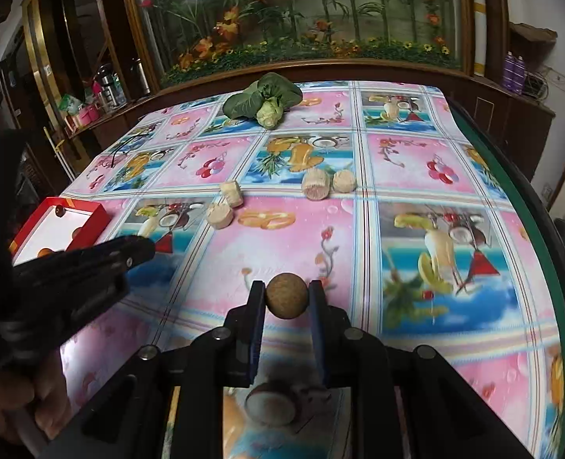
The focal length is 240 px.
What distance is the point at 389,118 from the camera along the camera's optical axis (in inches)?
13.53

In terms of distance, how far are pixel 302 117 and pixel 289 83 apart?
64mm

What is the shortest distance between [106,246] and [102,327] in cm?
7.7

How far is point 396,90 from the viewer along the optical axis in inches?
14.58

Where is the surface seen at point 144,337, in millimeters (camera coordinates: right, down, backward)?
(-107, 84, -152)

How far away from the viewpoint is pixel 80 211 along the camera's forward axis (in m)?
0.283

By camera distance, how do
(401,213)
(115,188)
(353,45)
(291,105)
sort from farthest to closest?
(353,45)
(291,105)
(115,188)
(401,213)

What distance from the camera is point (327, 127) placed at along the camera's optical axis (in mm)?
338

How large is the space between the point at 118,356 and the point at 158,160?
0.322 metres

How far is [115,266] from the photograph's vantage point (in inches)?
4.69

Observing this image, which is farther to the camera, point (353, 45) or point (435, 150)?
point (353, 45)

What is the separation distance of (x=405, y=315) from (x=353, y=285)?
4.3cm

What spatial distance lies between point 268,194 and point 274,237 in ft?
0.192

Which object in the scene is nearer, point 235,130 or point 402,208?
point 402,208

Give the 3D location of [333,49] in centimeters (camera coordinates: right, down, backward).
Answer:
(25.0, -88.0, -92.5)

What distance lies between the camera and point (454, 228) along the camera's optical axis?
176mm

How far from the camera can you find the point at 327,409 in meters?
0.107

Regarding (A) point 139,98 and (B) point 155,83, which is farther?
(A) point 139,98

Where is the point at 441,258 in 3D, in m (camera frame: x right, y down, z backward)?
(0.125, 0.023, -0.160)

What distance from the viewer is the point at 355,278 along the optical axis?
164mm

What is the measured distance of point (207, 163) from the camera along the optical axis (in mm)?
314

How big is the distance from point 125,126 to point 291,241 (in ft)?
5.172

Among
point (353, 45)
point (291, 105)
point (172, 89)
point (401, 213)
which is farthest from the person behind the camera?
point (172, 89)
